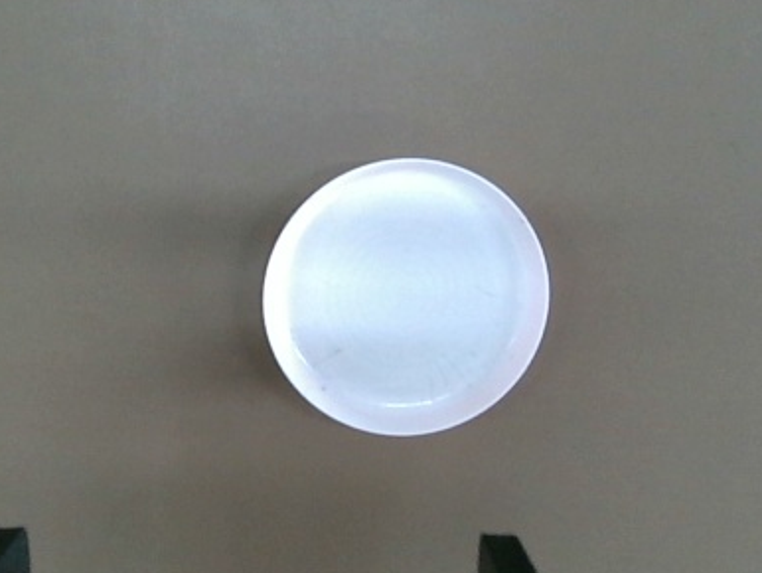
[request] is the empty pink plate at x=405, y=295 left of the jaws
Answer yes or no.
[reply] No
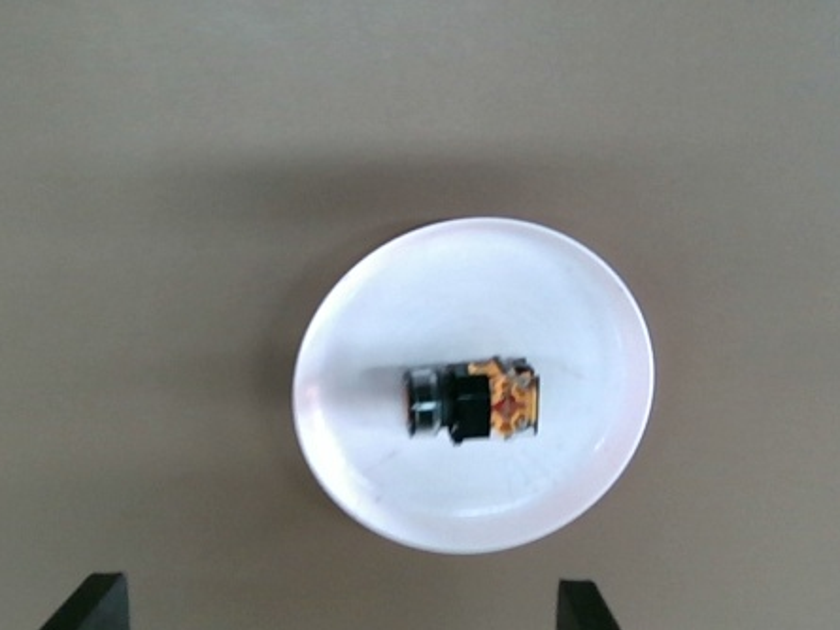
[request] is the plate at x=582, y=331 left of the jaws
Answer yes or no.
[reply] No
